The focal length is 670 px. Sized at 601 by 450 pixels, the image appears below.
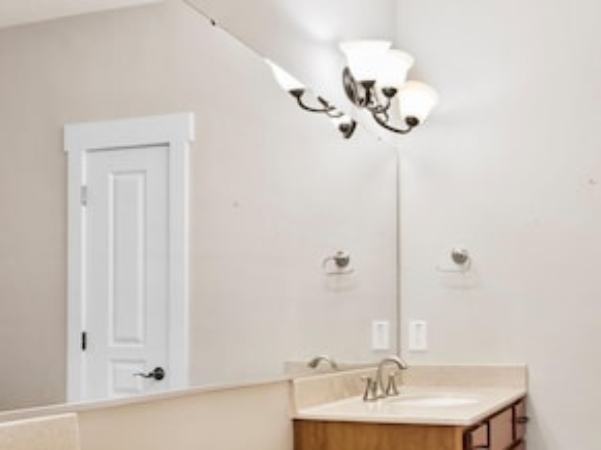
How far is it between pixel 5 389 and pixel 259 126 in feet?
3.42

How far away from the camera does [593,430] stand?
2355 mm

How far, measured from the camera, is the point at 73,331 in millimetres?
1349

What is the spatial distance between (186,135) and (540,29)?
1.71m

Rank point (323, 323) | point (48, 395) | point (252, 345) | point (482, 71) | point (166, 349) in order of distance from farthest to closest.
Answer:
1. point (482, 71)
2. point (323, 323)
3. point (252, 345)
4. point (166, 349)
5. point (48, 395)

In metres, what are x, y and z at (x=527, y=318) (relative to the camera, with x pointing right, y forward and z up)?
(0.91, 2.55, -0.37)

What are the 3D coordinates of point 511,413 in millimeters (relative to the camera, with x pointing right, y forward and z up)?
(766, 2278, -686)

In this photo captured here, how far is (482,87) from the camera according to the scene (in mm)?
2801

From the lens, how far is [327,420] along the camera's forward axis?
1965mm

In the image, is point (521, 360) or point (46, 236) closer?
point (46, 236)

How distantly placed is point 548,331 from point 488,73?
110 cm

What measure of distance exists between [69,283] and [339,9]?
163 cm

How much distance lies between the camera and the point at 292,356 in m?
2.10

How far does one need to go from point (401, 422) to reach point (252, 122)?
944mm

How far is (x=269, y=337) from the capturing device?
6.53 ft

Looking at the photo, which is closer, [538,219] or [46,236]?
[46,236]

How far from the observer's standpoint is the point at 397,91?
2589 millimetres

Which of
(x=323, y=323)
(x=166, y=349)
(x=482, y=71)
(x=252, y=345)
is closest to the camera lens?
(x=166, y=349)

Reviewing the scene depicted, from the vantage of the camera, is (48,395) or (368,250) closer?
(48,395)

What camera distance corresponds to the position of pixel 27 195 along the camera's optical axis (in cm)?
130

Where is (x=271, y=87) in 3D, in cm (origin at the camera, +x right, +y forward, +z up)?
(-7, 208, 39)

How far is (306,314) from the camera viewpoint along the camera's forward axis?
2.20 meters

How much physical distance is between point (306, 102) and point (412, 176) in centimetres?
78
